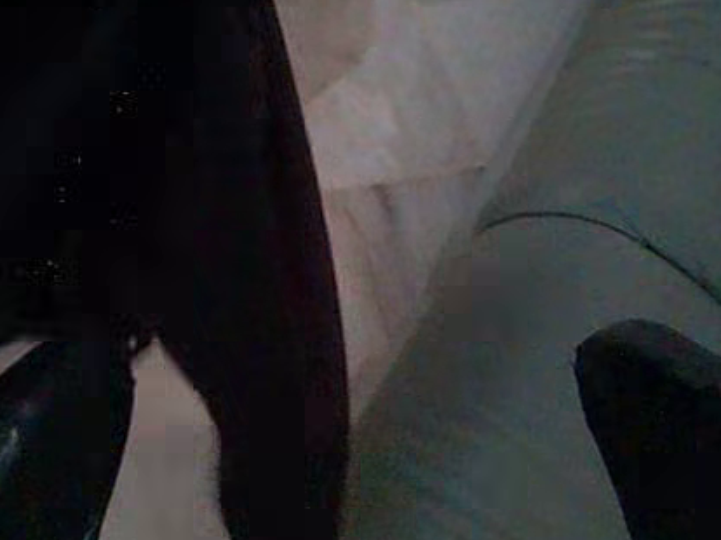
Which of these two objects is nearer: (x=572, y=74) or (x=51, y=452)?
(x=51, y=452)

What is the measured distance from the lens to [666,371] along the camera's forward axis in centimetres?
8.2

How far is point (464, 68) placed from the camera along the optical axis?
0.941 metres

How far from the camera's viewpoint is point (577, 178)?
1.655 feet

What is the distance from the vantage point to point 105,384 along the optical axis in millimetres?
88

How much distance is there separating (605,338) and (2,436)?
0.250 ft

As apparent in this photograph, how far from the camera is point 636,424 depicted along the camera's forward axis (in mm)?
88

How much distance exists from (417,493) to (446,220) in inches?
20.60

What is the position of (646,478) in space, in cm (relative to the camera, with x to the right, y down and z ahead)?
(3.5, 2.6, 8.7)

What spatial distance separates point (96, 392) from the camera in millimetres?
85

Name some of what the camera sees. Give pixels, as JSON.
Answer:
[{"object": "dark sleeve", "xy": [269, 333]}]

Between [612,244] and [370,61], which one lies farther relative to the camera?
[370,61]

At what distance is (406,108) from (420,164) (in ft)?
0.243

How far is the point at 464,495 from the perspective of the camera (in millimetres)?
405

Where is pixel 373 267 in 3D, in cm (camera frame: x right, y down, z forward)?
(1.3, -0.2, 85.3)

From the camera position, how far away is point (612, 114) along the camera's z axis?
0.525 m

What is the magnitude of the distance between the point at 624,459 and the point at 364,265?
0.758m

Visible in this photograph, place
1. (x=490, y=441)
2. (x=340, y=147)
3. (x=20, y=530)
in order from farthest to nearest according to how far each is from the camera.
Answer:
(x=340, y=147) → (x=490, y=441) → (x=20, y=530)
